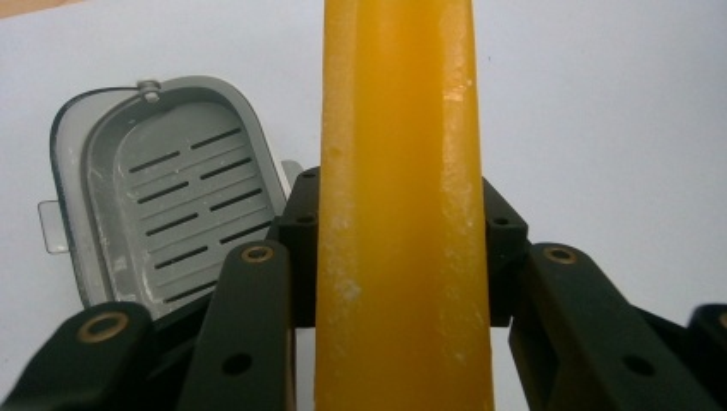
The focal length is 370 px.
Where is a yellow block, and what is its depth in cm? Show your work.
Position in the image: (402, 321)
Endpoints: (321, 205), (482, 205)
Apparent size = 482 - 321 = 161 px
True size ≈ 3.3 cm
Depth = focal length × true size / apparent size = 370 × 3.3 / 161 = 7.6 cm
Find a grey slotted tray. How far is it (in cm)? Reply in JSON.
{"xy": [182, 197], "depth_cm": 17.2}
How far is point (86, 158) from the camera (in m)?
0.166
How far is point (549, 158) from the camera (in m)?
0.269
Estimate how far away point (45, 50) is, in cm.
21.1
